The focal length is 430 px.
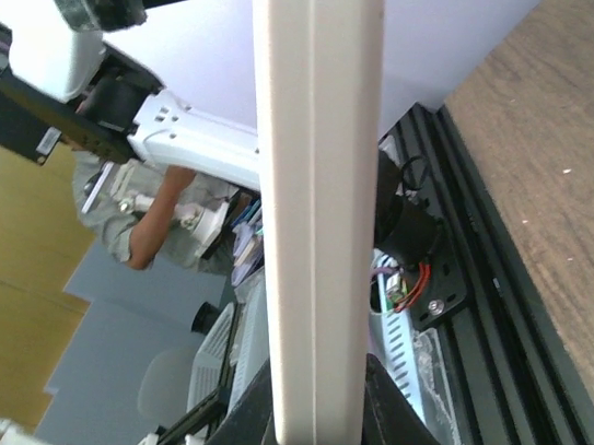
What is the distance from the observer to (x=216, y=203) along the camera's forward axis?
1440 millimetres

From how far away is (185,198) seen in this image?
1.43 metres

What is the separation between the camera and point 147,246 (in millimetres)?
1390

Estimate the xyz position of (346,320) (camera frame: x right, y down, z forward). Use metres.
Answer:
(0.006, 0.012, 0.053)

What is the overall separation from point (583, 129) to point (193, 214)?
119.6 centimetres

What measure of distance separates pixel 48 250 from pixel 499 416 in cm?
359.5

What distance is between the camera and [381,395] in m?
0.07

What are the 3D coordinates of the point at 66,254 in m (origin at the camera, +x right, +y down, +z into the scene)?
(-1.762, 0.243, 3.313)

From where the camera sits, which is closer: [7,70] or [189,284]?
[7,70]

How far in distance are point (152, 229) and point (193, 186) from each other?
19.5 centimetres

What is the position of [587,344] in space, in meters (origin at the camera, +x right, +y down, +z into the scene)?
(0.195, 0.082, 0.275)

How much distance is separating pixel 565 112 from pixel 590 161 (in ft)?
0.25

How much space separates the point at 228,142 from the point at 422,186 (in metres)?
0.26

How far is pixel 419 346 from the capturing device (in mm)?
407

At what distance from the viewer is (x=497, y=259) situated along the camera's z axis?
1.257 feet

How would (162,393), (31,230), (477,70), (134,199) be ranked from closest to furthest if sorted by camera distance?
(477,70) → (162,393) → (134,199) → (31,230)

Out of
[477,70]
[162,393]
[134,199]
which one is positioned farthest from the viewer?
[134,199]

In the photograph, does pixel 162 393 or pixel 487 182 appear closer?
pixel 487 182

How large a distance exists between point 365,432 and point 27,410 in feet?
11.52

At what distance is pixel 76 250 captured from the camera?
3.34 m

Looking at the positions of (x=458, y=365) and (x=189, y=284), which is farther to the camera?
(x=189, y=284)

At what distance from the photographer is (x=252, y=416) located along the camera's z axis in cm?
7.1

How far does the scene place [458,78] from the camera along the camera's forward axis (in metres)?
0.65
